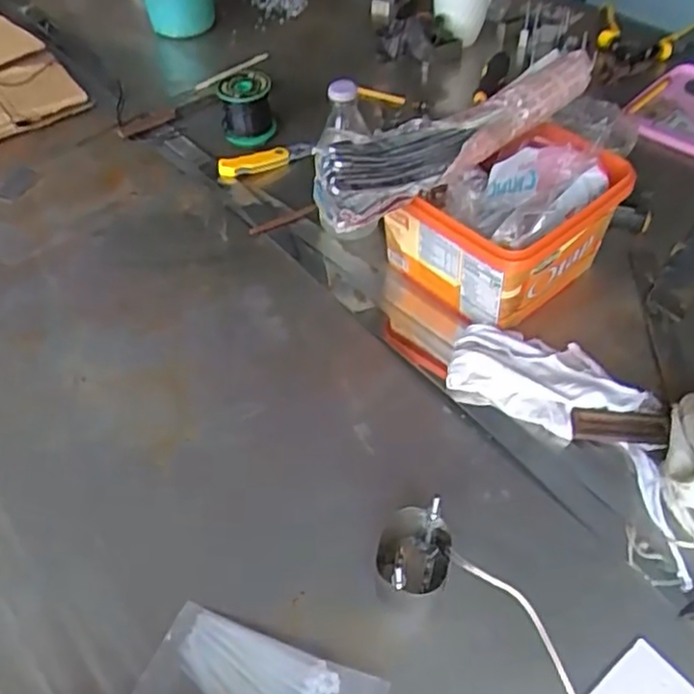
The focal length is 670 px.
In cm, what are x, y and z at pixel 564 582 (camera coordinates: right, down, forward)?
(16.6, 18.0, 51.5)

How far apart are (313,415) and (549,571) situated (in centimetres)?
23.7

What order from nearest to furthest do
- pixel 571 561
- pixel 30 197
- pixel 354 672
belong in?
pixel 354 672, pixel 571 561, pixel 30 197

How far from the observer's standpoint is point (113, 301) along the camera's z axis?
743 millimetres

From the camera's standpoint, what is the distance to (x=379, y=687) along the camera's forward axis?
454 mm

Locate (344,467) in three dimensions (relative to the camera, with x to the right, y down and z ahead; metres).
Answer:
(-0.002, 0.104, 0.580)

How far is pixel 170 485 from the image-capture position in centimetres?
59.4

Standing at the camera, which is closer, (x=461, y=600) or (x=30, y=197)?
(x=461, y=600)

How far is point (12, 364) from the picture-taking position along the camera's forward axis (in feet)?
2.30

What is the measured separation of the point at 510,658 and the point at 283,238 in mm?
494

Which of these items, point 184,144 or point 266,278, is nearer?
point 266,278

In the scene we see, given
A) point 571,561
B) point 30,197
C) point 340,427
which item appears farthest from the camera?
point 30,197

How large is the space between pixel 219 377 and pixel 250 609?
0.754 ft

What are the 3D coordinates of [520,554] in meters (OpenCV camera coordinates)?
(0.136, 0.163, 0.526)

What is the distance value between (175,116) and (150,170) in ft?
0.46

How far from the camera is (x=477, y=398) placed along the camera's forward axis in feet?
2.01

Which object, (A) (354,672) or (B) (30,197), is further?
(B) (30,197)

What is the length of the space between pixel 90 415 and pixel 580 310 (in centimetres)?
50.0

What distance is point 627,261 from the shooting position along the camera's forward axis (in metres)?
0.70

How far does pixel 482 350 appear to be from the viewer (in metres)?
0.60

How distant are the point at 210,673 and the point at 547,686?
0.23 metres

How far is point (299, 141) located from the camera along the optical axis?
0.89 meters

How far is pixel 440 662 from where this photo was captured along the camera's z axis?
470mm
